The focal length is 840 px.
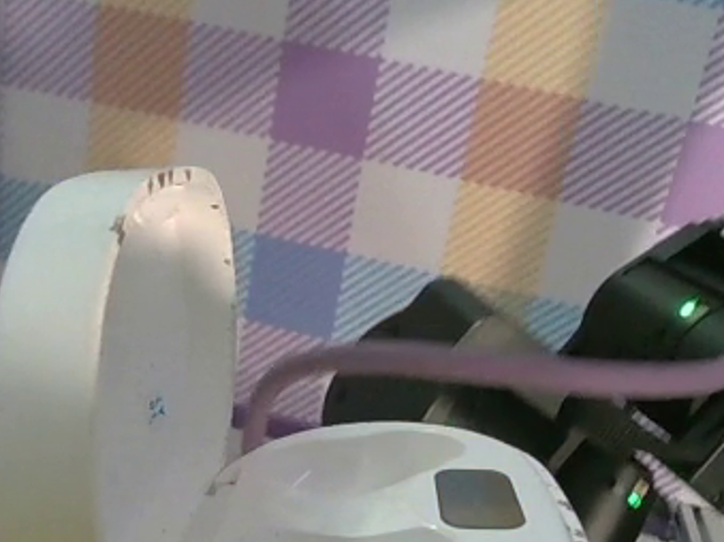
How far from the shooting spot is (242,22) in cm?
75.1

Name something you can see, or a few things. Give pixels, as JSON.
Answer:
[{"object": "lid", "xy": [105, 393]}]

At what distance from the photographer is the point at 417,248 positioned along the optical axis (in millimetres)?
769

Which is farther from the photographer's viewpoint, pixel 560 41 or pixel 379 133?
pixel 379 133

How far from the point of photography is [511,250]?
75.0 cm

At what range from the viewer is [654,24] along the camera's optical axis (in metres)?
0.68

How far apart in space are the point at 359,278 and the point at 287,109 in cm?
16.6

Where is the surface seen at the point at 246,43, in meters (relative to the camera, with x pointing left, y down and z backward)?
(0.101, -0.200, -0.755)

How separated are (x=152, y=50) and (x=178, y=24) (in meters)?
0.03

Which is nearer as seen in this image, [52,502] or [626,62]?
[52,502]

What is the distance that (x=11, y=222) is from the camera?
0.82 metres

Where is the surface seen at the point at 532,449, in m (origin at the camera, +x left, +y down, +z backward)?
(-0.053, 0.055, -0.256)

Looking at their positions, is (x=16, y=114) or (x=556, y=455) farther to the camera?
(x=16, y=114)

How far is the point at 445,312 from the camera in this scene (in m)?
0.26

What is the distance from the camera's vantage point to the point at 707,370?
0.844 ft

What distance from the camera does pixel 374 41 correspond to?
732 millimetres

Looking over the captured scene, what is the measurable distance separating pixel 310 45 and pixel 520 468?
69.5cm

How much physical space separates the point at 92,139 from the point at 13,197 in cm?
10.7
